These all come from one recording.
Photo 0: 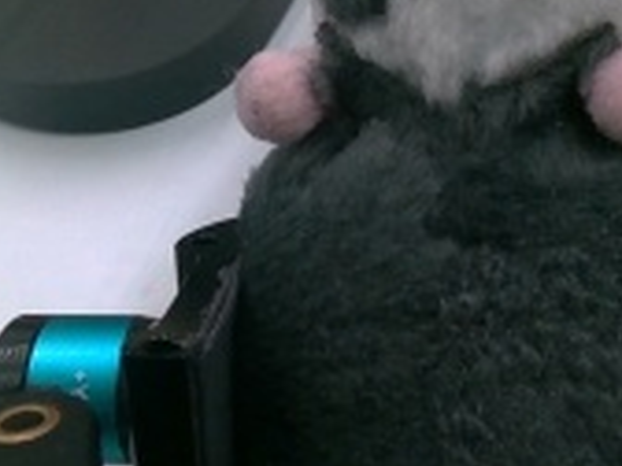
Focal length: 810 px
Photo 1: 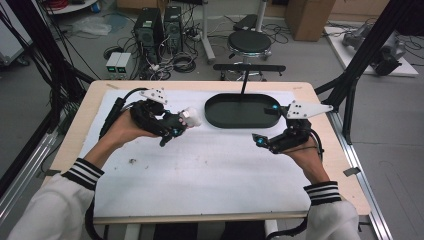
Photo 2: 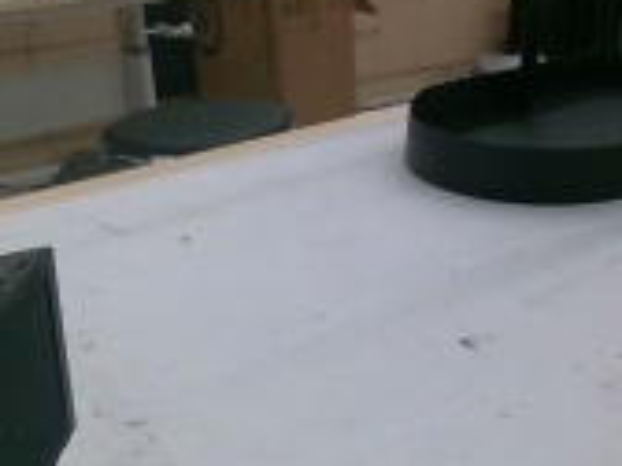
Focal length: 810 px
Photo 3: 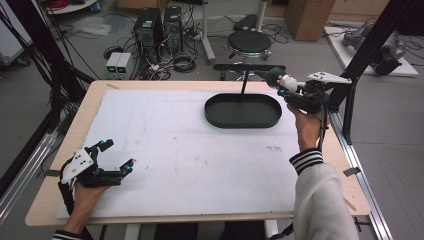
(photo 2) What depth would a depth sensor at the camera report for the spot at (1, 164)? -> Around 2141 mm.
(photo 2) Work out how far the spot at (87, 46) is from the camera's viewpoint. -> Around 2096 mm.
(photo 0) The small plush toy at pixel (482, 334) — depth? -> Around 61 mm.
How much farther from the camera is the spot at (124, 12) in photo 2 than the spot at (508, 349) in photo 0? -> 2005 mm.
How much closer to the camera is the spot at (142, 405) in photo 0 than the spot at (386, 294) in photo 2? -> 254 mm.
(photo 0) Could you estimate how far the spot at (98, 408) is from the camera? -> Around 72 mm.
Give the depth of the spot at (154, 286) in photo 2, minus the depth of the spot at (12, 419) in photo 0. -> 270 mm.
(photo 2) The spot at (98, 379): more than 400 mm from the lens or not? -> No.
